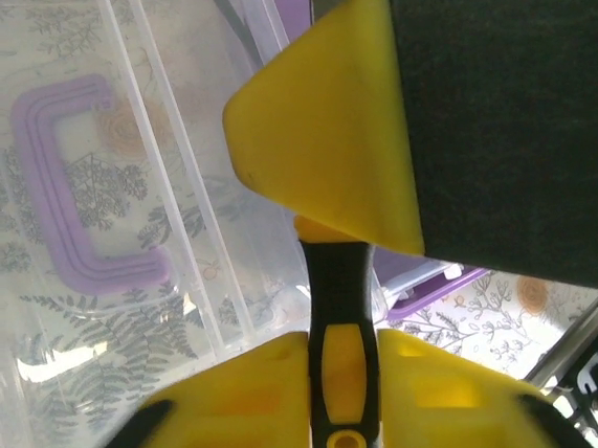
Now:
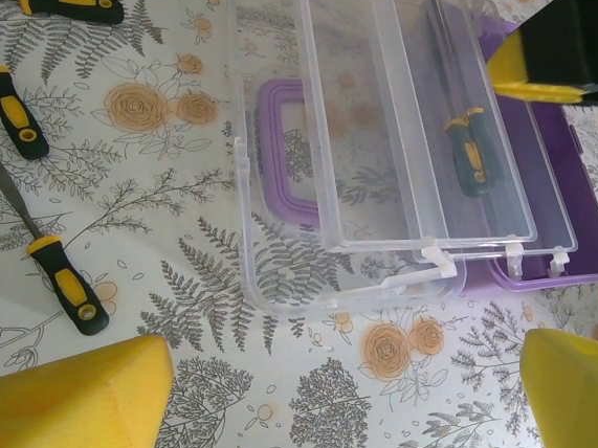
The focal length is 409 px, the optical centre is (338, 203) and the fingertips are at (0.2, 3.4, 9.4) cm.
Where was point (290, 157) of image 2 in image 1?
[89, 197]
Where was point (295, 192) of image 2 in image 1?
[105, 247]
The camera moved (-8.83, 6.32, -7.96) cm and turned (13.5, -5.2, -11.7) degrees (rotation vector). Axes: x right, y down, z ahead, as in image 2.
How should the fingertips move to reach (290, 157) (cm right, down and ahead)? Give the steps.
Match in image 1: (89, 197)
Lens distortion: small
Without the rotation = (89, 197) rotated by (-13.5, 5.2, 11.7) degrees = (132, 247)
Parallax in x = 132 - 290 = -158 px
Pixels from centre = 132 - 338 = -206 px
Depth = (focal length × move right - pixels from centre × move ahead) / parallax = (409 × (-8.83) - (-206) × (-7.96)) / (-158) = (-3611.47 - 1639.76) / (-158) = -5251.23 / (-158) = 33.2 cm
Right of the camera = (x - centre x) × depth / focal length = (290 - 338) × 33.2 / 409 = -3.9 cm
Down from the camera = (y - centre y) × depth / focal length = (157 - 203) × 33.2 / 409 = -3.7 cm
From the fingertips = (right, down, depth) - fingertips = (-3.9, -3.7, 33.2) - (0.2, 3.4, 9.4) = (-4.1, -7.1, 23.8) cm
If I closed now, would that point be between the fingertips? no
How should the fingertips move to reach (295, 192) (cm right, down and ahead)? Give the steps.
Match in image 1: (105, 247)
Lens distortion: small
Without the rotation = (105, 247) rotated by (-13.5, 5.2, 11.7) degrees = (130, 298)
Parallax in x = 130 - 295 = -165 px
Pixels from centre = 130 - 338 = -208 px
Depth = (focal length × move right - pixels from centre × move ahead) / parallax = (409 × (-8.83) - (-208) × (-7.96)) / (-165) = (-3611.47 - 1655.68) / (-165) = -5267.15 / (-165) = 31.9 cm
Right of the camera = (x - centre x) × depth / focal length = (295 - 338) × 31.9 / 409 = -3.4 cm
Down from the camera = (y - centre y) × depth / focal length = (192 - 203) × 31.9 / 409 = -0.9 cm
From the fingertips = (right, down, depth) - fingertips = (-3.4, -0.9, 31.9) - (0.2, 3.4, 9.4) = (-3.6, -4.3, 22.5) cm
If I closed now, would that point be between the fingertips? no
